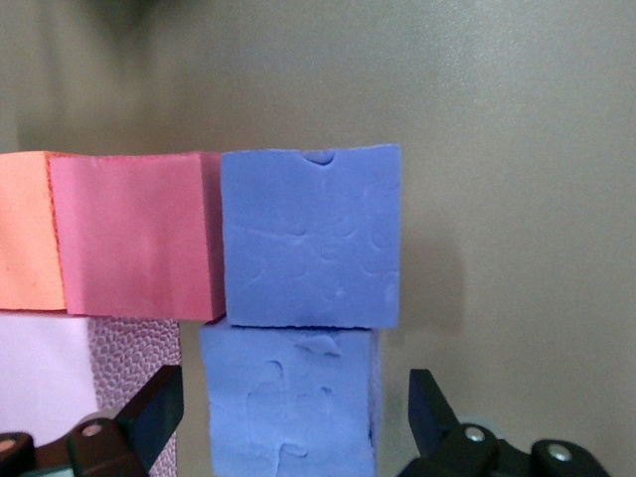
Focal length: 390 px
Operator: In a horizontally flipped copy of this photo, which side would the orange block near (30, 258) be on compared with the pink block near (137, 218), right or left?
a: left
b: right
Robot: b: right
Operator: Moving from the orange block near (30, 258) to the pink block near (137, 218), does the horizontal pixel coordinate increase?
a: no
b: yes
Robot: b: yes
